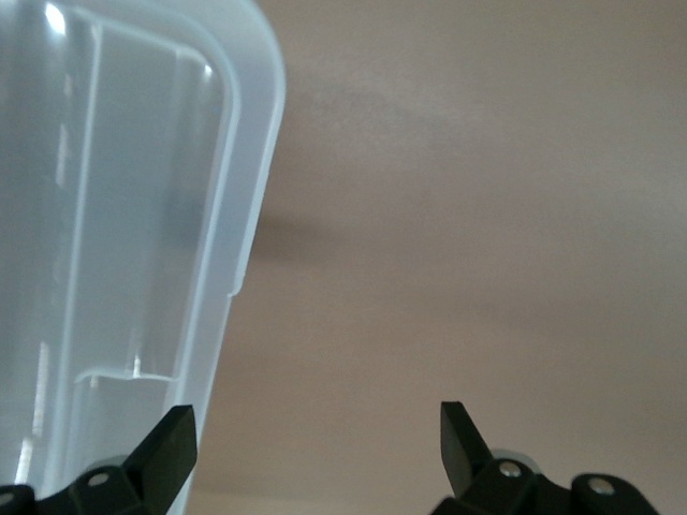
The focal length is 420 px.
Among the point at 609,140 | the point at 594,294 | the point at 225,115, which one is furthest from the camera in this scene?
the point at 594,294

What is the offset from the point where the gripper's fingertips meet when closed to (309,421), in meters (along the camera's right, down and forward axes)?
(-0.026, 0.103, 0.253)

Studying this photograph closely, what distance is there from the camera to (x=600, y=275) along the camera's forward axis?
40.8cm

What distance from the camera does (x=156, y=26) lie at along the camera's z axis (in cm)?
28.3

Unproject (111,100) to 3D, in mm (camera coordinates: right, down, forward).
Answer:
(-168, -113, 293)

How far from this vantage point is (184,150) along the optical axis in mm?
313

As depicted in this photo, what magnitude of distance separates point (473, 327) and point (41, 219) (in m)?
0.38

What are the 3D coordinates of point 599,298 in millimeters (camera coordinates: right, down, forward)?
(257, 40, 418)

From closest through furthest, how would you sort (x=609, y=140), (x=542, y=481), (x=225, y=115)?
1. (x=542, y=481)
2. (x=225, y=115)
3. (x=609, y=140)

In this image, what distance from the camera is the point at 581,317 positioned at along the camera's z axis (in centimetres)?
42.2

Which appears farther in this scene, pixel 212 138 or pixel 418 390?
pixel 418 390

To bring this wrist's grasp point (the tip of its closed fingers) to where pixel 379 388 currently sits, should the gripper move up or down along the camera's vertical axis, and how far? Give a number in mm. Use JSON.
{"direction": "down", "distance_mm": 70}

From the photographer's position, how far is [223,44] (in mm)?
290

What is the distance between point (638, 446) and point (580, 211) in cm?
32.8

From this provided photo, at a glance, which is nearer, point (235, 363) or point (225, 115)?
point (225, 115)

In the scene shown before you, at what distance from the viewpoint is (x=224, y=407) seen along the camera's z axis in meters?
0.40

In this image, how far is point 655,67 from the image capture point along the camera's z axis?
0.35 meters

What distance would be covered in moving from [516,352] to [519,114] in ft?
0.77

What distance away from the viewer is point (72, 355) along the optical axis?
1.129 feet

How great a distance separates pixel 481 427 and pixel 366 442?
0.13 meters

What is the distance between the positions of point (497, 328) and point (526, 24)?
269 mm

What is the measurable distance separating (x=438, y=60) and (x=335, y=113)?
89mm

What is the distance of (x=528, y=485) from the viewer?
98mm

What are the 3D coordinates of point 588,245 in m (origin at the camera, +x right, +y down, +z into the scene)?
(0.232, -0.013, 0.394)

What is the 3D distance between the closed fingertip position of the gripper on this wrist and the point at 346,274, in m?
0.21

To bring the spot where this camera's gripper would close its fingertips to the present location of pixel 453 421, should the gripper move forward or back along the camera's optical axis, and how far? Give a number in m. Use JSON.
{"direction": "back", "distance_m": 0.032}

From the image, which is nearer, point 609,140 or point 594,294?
point 609,140
